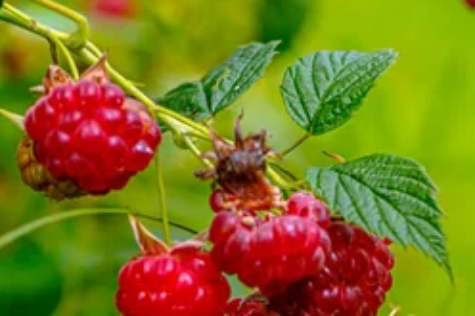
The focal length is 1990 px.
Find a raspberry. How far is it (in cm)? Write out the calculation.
Position in the image: (87, 136)
Edge pixels: (20, 154), (154, 121)
Size in pixels = √((154 − 20)² + (154 − 121)²) = 138 px
Physical size ≈ 2.0 cm
Distance from the camera = focal length × physical size / size in pixels = 1990 × 2.0 / 138 = 28.8 cm
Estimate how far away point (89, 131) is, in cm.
28.0
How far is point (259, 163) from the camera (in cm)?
27.8
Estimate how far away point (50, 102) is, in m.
0.29
